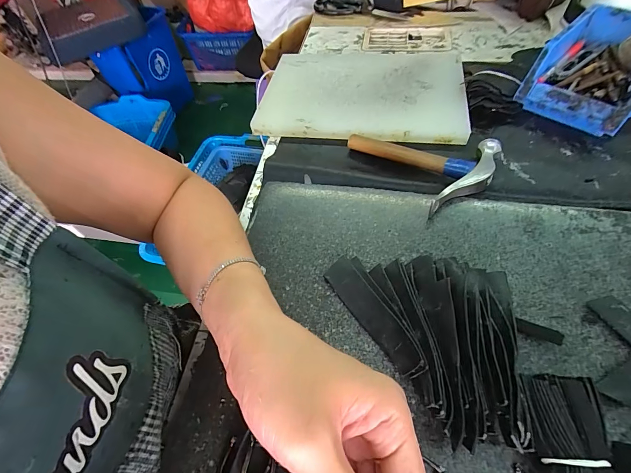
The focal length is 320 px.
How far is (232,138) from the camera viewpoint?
3.351 ft

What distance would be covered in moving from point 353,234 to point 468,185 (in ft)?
0.434

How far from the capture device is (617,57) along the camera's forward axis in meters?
0.401

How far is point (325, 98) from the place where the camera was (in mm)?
469

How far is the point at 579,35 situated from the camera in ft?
1.426

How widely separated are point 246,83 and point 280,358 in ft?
6.073

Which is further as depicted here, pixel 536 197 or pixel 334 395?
pixel 536 197

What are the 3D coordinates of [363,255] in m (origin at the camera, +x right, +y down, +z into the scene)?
(0.048, 0.019, 0.317)

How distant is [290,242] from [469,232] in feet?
0.597

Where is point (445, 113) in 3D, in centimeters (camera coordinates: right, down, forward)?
(16.9, -16.0, 41.3)

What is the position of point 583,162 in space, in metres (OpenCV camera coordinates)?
(0.315, -0.087, 0.373)

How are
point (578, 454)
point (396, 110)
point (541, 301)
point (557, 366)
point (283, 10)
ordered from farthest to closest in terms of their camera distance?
point (283, 10) → point (396, 110) → point (541, 301) → point (557, 366) → point (578, 454)

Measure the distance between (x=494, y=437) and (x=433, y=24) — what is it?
2.074ft

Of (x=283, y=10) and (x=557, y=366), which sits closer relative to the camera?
(x=557, y=366)

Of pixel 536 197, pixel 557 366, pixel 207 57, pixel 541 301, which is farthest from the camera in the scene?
pixel 207 57

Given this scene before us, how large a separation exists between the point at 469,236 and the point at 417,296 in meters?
0.099

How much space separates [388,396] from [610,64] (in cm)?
52.2

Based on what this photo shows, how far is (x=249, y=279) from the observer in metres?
0.192

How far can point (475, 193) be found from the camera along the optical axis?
1.145ft

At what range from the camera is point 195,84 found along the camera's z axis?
6.130ft

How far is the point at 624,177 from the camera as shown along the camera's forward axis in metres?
0.354

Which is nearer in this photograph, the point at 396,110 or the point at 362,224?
the point at 362,224

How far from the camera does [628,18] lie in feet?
1.348
